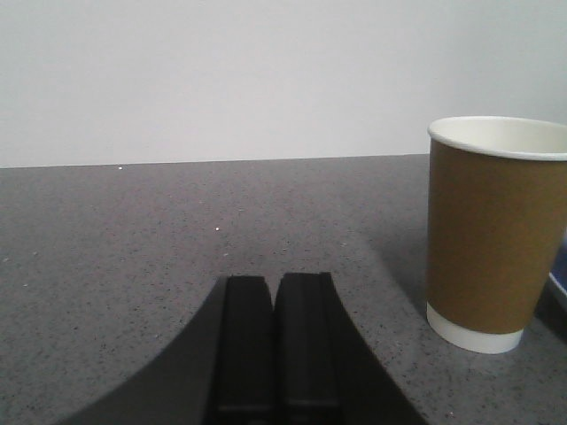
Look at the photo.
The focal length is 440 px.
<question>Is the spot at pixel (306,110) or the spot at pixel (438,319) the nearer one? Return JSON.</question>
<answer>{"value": "spot at pixel (438,319)"}</answer>
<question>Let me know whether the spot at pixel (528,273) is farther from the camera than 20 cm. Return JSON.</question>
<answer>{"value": true}</answer>
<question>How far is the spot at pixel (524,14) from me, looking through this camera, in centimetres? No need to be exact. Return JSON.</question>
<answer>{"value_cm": 61}</answer>
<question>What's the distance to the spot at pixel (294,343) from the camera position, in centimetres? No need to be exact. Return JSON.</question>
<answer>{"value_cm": 8}</answer>
